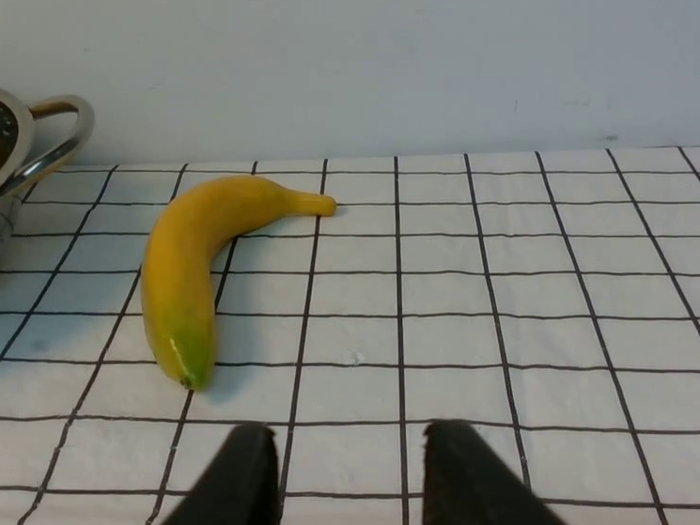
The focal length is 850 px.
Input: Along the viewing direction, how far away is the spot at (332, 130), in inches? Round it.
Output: 23 in.
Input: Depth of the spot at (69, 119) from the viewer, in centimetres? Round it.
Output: 57 cm.
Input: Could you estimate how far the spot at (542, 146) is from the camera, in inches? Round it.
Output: 23 in.
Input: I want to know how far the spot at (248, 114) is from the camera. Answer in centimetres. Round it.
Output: 57 cm.
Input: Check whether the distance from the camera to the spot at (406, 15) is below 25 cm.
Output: Nope.
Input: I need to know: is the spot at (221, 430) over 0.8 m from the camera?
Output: Nope.
